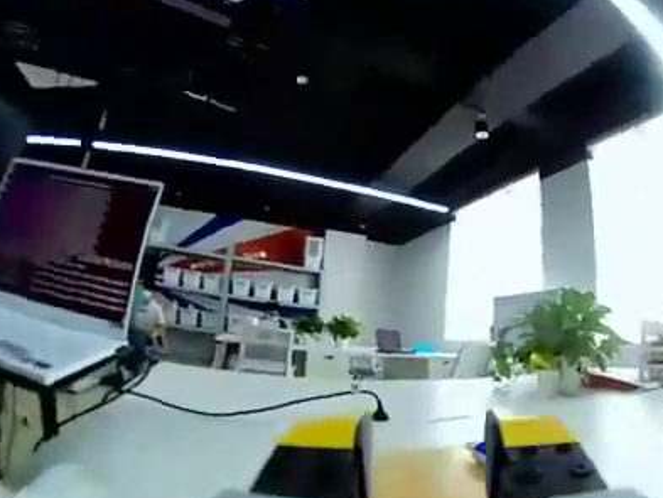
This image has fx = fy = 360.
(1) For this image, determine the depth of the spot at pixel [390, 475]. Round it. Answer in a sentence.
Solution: The spot at pixel [390, 475] sits 1ft from the camera.
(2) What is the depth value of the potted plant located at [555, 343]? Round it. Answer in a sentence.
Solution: The camera sees the potted plant located at [555, 343] at a depth of 3ft.
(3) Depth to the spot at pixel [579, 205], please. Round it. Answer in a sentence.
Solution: In camera coordinates, the spot at pixel [579, 205] has a depth of 9ft.
